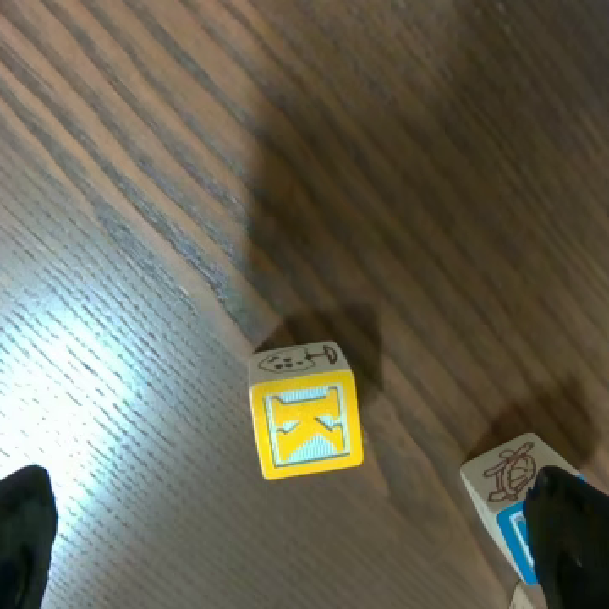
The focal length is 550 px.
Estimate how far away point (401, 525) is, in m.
0.199
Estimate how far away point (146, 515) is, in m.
0.191
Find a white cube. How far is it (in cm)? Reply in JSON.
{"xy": [498, 474], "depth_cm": 18.3}
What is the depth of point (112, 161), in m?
0.166
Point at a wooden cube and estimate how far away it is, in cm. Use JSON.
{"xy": [303, 395], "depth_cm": 15.4}
